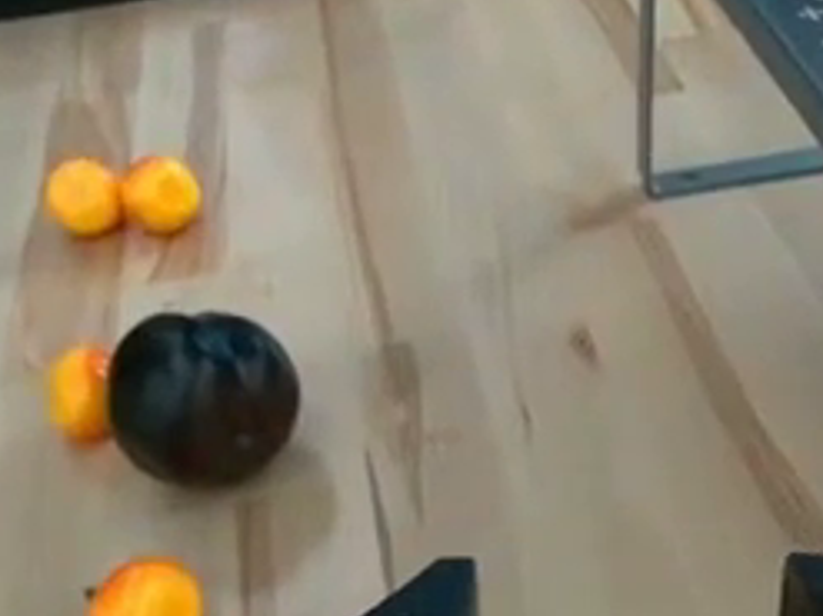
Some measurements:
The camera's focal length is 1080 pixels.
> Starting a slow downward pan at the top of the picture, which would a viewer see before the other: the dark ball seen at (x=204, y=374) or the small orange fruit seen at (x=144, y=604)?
The dark ball
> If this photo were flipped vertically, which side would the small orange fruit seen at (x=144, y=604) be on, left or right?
Left
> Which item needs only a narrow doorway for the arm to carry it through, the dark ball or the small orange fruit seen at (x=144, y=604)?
The small orange fruit
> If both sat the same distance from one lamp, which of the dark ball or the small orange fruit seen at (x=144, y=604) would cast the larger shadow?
The dark ball
